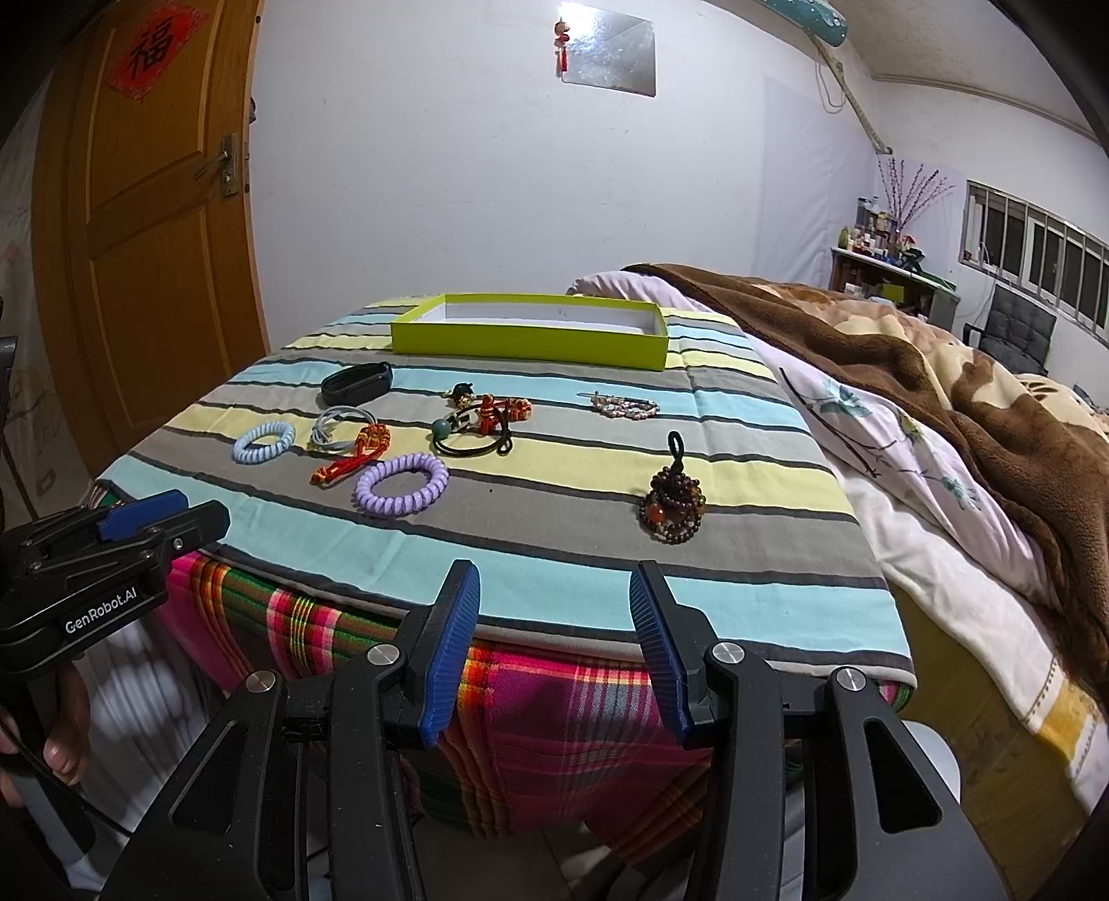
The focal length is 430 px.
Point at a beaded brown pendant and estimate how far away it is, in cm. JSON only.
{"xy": [671, 502], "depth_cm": 20.6}
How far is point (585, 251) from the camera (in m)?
1.475
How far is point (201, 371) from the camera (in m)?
0.926
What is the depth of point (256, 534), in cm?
18.9
